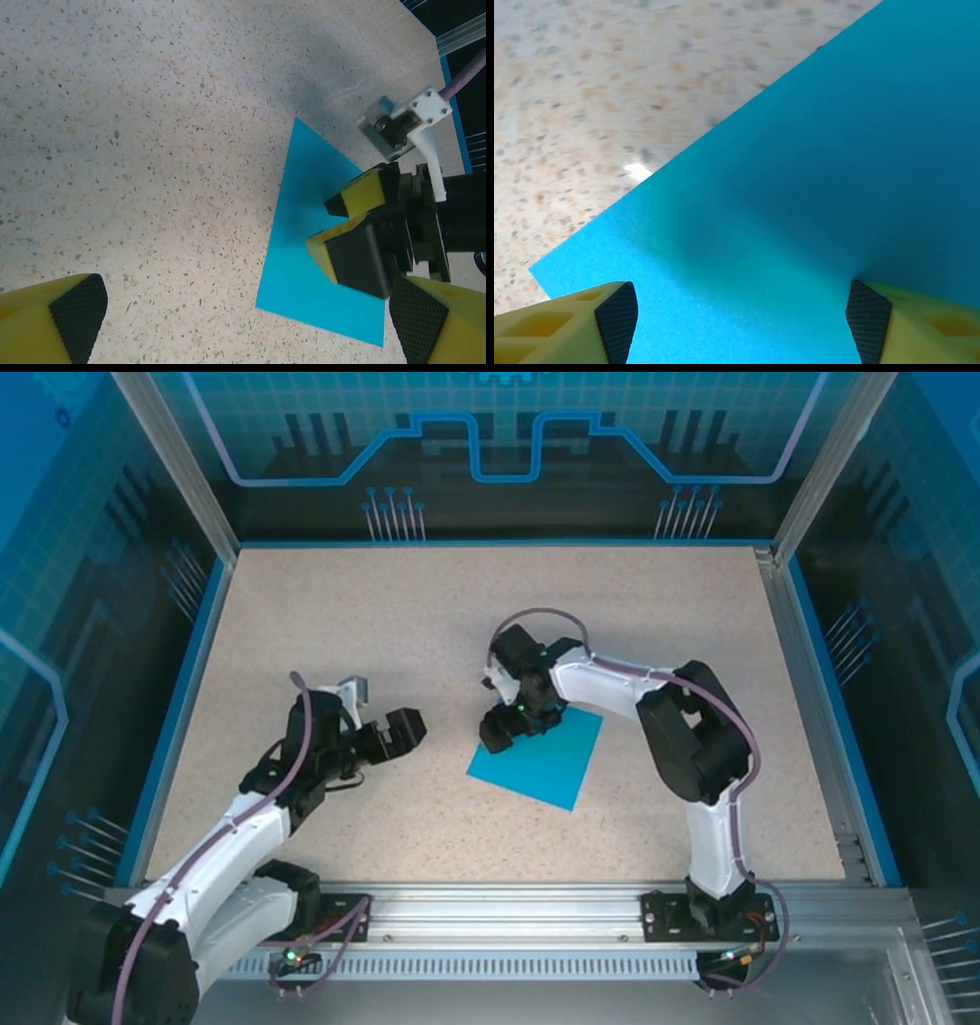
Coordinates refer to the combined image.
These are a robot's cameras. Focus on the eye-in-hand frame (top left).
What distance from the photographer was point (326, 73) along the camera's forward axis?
36.3 cm

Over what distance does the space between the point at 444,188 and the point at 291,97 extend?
166 mm

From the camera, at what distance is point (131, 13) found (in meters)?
0.21

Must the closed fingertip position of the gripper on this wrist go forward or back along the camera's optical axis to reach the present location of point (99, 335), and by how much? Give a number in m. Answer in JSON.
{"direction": "forward", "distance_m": 0.069}

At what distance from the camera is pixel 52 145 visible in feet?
0.55

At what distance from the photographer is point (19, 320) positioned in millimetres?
64

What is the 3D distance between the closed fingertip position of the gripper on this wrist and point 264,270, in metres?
0.15

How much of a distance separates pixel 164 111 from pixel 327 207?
18.7cm

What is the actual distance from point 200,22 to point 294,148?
14.3cm

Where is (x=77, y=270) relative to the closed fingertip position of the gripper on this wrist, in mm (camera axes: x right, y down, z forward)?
(-92, 15, 68)

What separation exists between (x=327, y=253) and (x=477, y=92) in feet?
2.44

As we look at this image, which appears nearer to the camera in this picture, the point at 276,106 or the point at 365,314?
the point at 276,106

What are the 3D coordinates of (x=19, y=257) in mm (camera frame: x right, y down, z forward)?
(-112, 38, 147)

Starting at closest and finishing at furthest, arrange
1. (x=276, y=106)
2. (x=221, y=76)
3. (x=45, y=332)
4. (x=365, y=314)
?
(x=45, y=332) < (x=221, y=76) < (x=276, y=106) < (x=365, y=314)

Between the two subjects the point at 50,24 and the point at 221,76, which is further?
the point at 221,76

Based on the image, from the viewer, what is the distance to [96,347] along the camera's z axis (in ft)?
0.52

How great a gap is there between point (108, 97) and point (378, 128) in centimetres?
18.1

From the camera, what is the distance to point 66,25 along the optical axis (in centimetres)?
18.5

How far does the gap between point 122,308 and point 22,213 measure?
7.5cm

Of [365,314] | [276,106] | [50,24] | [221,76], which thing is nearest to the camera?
[50,24]

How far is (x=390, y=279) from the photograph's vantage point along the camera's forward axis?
0.20m

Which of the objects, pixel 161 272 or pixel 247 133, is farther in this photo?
pixel 247 133

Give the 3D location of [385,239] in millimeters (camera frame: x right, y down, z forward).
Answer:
(96, 40, 199)

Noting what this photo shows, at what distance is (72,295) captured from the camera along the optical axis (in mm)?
77

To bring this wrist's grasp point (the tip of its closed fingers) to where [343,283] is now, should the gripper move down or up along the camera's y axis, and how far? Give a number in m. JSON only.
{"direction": "down", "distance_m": 0.041}

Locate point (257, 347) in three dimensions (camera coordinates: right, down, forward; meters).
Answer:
(0.011, 0.126, 0.222)

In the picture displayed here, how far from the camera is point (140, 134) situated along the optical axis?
20.0cm
